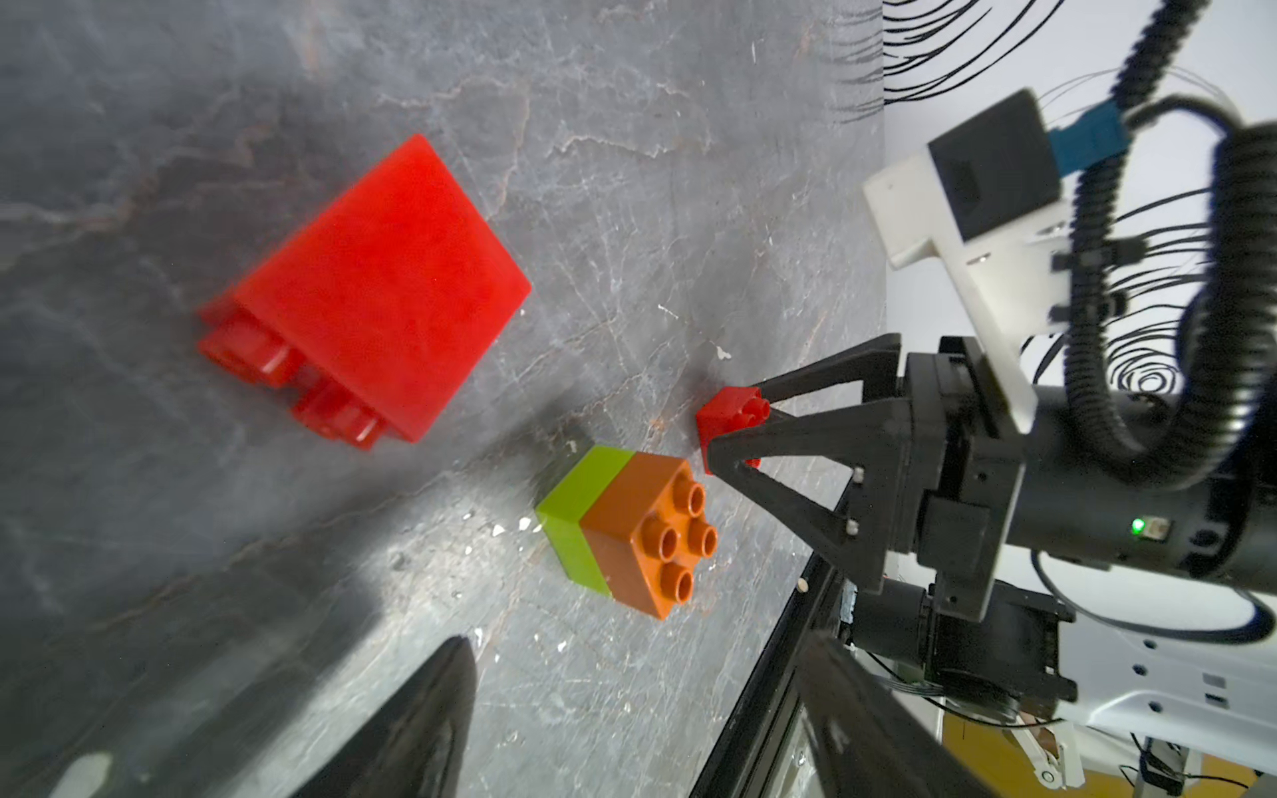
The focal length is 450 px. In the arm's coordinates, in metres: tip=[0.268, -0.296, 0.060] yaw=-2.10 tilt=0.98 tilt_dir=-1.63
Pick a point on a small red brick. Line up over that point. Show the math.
Small red brick: at (727, 415)
Going straight down, the gripper lands at: (490, 583)
Error right in the picture ≈ 0.114 m
Error up in the picture ≈ 0.034 m
Picture right, in the arm's axes = (cos(yaw), sin(yaw)) = (cos(-2.10), sin(-2.10)) = (-0.505, -0.863)
Picture up, in the arm's axes = (-sin(yaw), cos(yaw)) = (0.863, -0.505)
Move = error right · picture right + error up · picture up = 0.114 · (-0.505, -0.863) + 0.034 · (0.863, -0.505) = (-0.028, -0.116) m
New position = tip + move = (0.268, -0.296) + (-0.028, -0.116) = (0.240, -0.412) m
Length of the move = √((-0.028)² + (-0.116)²) = 0.119 m
Lined up before moving (within 0.02 m)? 0.119 ≥ 0.02, so no
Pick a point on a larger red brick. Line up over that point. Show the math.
Larger red brick: at (372, 290)
Going straight down, the gripper lands at: (490, 583)
Error right in the picture ≈ -0.040 m
Error up in the picture ≈ 0.068 m
Picture right, in the arm's axes = (cos(yaw), sin(yaw)) = (cos(-2.10), sin(-2.10)) = (-0.505, -0.863)
Picture up, in the arm's axes = (-sin(yaw), cos(yaw)) = (0.863, -0.505)
Move = error right · picture right + error up · picture up = -0.040 · (-0.505, -0.863) + 0.068 · (0.863, -0.505) = (0.079, 0.000) m
New position = tip + move = (0.268, -0.296) + (0.079, 0.000) = (0.347, -0.296) m
Length of the move = √(0.079² + 0.000²) = 0.079 m
Lined up before moving (within 0.02 m)? 0.079 ≥ 0.02, so no
